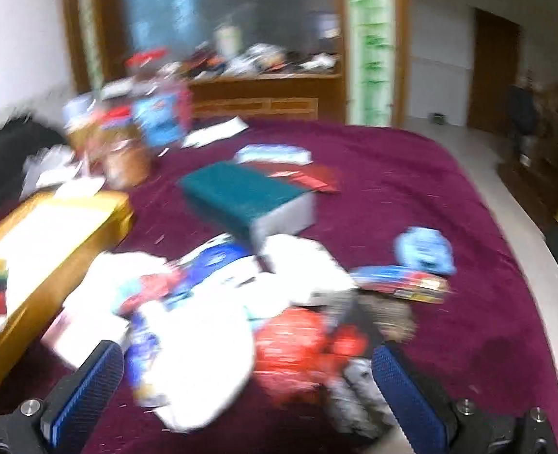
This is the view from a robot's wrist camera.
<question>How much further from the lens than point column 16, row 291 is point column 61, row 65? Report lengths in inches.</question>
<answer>42.0</answer>
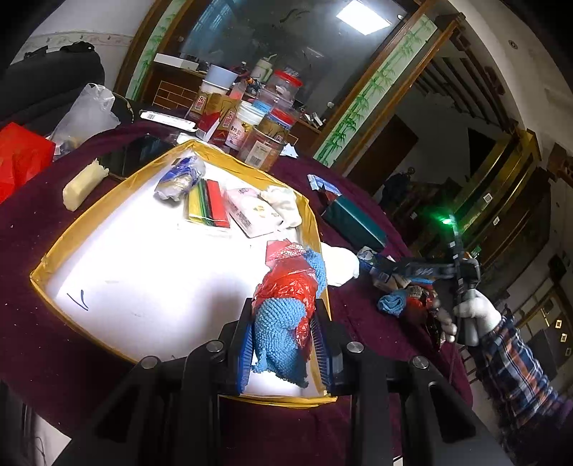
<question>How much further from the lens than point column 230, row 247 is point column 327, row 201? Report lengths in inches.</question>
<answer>10.7</answer>
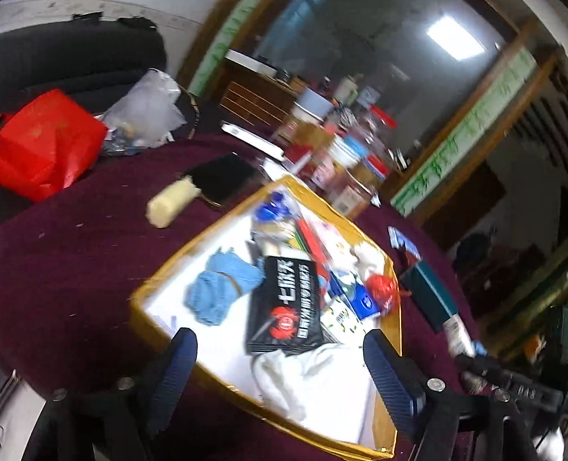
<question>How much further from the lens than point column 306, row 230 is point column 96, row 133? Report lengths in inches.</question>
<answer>8.0</answer>
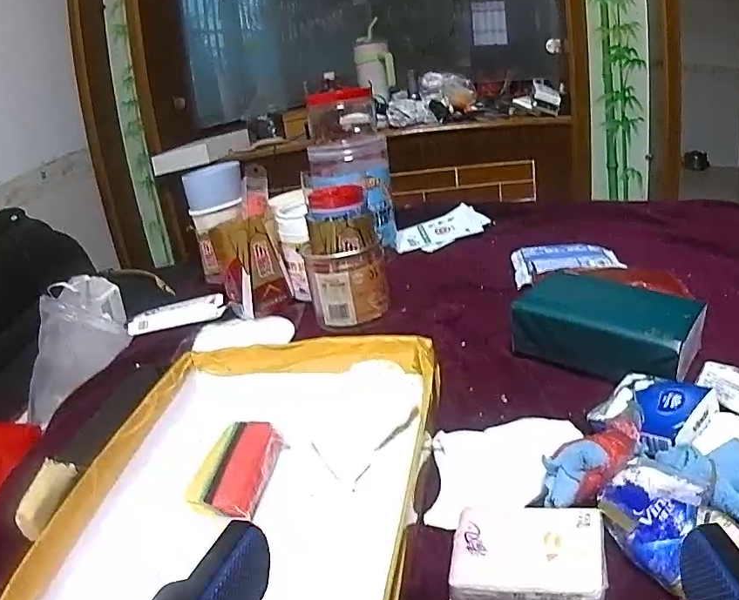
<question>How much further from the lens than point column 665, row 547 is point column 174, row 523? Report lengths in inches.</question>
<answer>4.3</answer>
